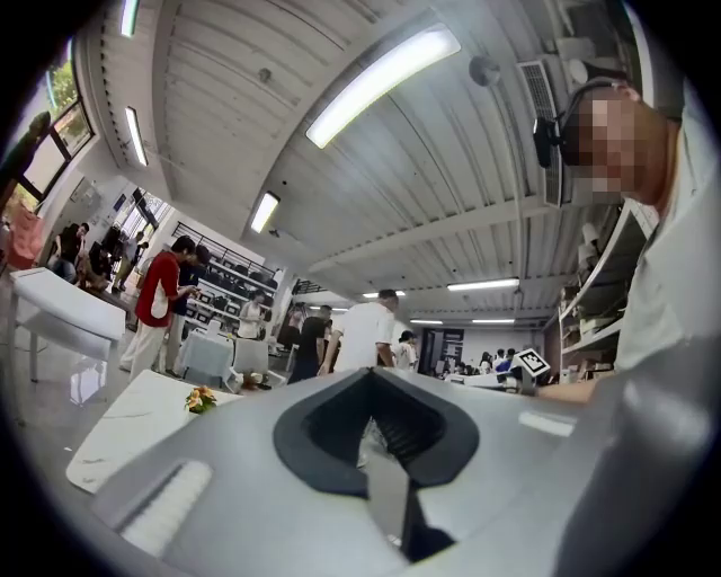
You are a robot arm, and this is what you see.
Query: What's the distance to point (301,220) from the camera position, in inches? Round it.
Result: Roughly 106 in.
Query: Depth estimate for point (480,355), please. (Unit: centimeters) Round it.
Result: Roughly 426 cm.
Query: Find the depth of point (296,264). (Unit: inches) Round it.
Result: Roughly 173 in.
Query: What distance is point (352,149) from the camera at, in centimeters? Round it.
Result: Roughly 143 cm.
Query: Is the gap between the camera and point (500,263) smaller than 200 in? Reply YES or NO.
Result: YES.
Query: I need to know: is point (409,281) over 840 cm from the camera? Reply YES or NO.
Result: NO.
